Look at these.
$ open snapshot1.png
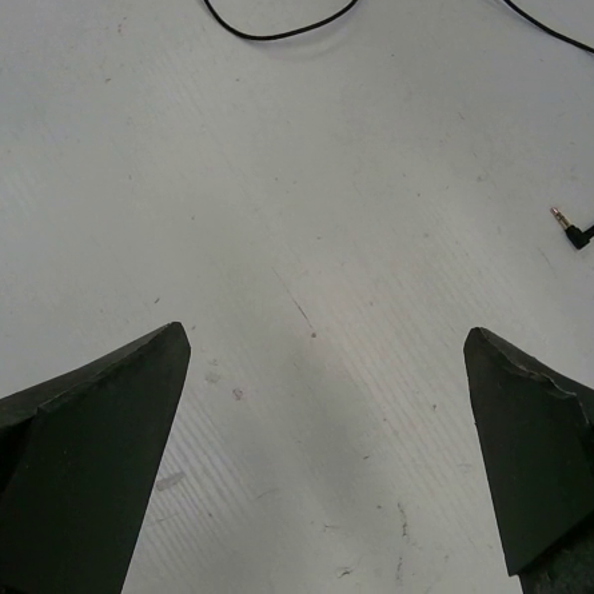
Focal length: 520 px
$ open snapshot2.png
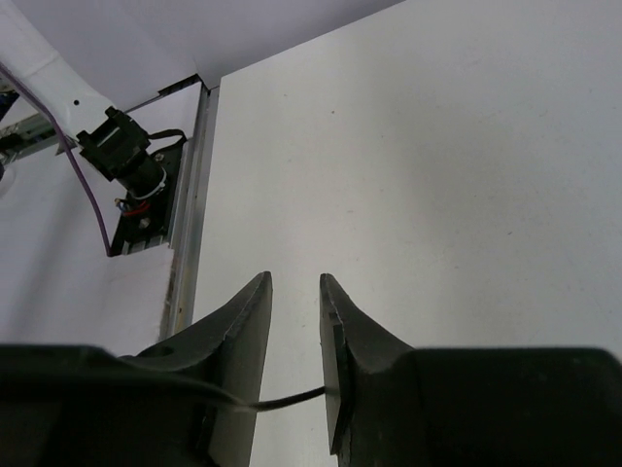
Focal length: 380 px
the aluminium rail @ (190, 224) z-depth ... 55.2 cm
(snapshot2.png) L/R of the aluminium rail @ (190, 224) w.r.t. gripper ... left
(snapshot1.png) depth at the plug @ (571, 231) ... 29.6 cm
